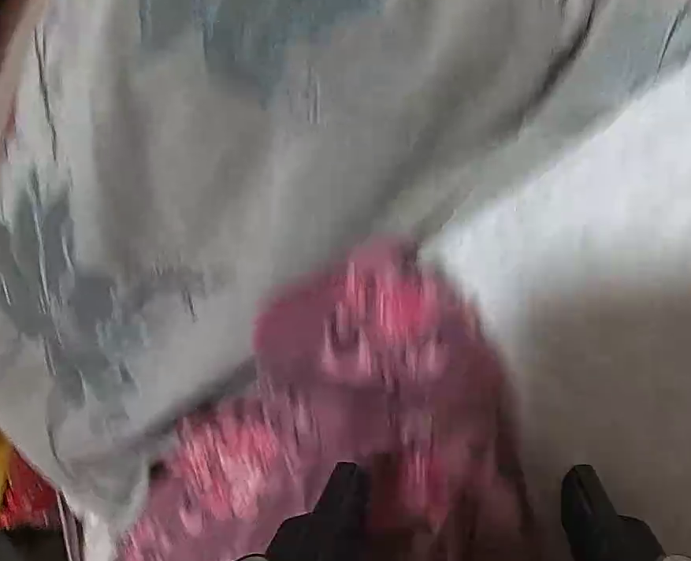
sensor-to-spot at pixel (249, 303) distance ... 9.3 in
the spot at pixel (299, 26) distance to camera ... 6.8 in
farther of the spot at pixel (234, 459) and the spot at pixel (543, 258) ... the spot at pixel (234, 459)
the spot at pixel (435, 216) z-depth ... 8.1 in
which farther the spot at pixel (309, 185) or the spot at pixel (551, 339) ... the spot at pixel (309, 185)
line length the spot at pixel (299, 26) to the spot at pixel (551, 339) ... 5.8 in
